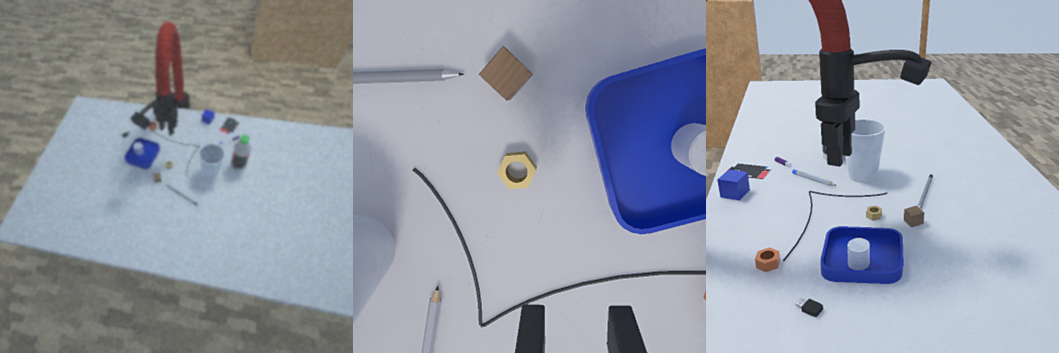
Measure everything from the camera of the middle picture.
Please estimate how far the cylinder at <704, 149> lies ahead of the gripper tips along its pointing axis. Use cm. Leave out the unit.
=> 8.3
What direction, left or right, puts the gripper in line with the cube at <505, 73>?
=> left
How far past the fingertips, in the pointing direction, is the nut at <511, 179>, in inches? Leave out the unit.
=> 4.4
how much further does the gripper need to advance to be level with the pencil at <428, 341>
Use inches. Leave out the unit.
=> 4.3
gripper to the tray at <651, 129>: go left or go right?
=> right
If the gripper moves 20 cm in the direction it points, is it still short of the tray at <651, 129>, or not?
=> no
